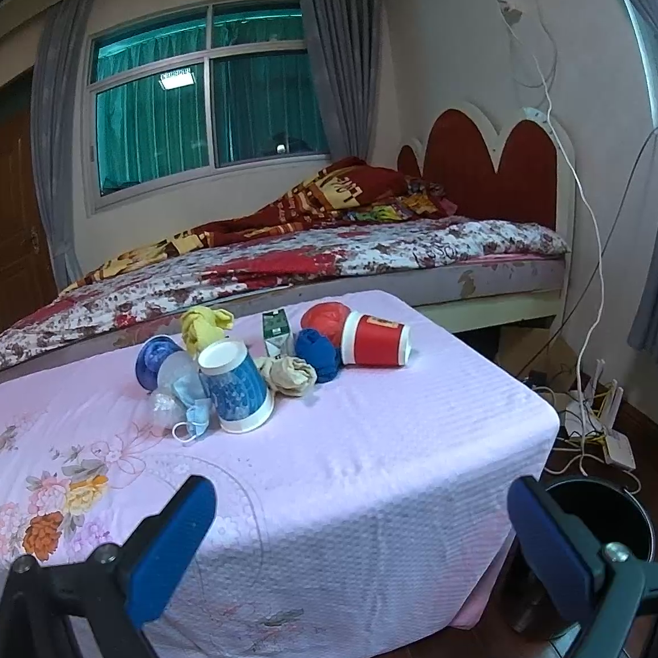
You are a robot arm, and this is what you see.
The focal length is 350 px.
How should the red paper cup @ column 373, row 341 be displaced, using the camera's left/right, up/down and forward/back directions, so that it sits where the blue paper cup @ column 243, row 403 is?
1) right 0.14 m, then up 0.07 m, then back 0.08 m 2) left 0.14 m, then down 0.07 m, then back 0.08 m 3) left 0.14 m, then up 0.07 m, then back 0.08 m 4) right 0.14 m, then down 0.07 m, then back 0.08 m
Answer: 2)
Given a maximum jaw aperture of 0.1 m, is the blue paper cup @ column 243, row 403 narrow enough to be grasped between the jaws?
1) Yes 2) No
Answer: 1)
I need to know whether the red paper cup @ column 373, row 341 is narrow enough for fingers that open to 0.06 m. Is it?
1) Yes 2) No
Answer: 2)
